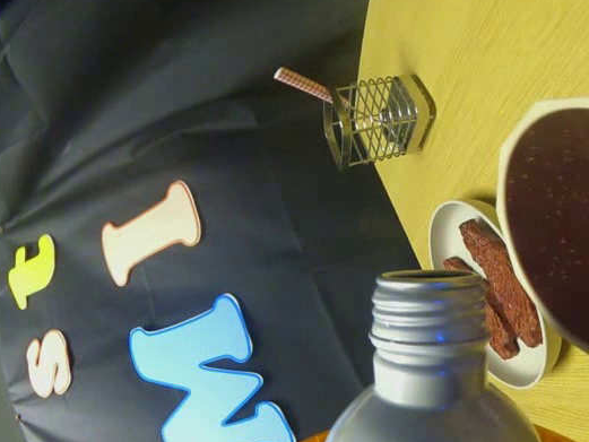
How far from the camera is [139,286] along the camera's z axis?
29.18 inches

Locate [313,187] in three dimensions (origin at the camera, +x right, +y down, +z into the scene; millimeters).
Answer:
(35, -76, 730)

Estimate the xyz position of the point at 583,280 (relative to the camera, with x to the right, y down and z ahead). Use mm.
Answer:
(96, 21, 95)

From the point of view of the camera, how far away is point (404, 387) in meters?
0.08

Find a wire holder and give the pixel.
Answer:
(377, 119)

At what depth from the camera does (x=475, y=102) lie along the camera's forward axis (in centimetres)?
28.3

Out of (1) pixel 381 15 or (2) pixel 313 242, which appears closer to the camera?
(1) pixel 381 15

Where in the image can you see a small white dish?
[453, 236]

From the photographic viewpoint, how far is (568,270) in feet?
0.32

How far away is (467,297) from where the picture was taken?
7.8 cm

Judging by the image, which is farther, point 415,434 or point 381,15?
point 381,15

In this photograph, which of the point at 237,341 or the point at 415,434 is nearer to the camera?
the point at 415,434

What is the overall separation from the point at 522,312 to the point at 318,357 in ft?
1.35

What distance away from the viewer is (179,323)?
67.5 centimetres

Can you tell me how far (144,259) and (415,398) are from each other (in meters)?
0.78

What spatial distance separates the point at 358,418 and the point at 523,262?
0.08 metres

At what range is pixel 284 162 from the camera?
2.548 feet

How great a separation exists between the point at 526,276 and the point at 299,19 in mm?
744

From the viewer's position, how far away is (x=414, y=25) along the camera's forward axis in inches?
13.63
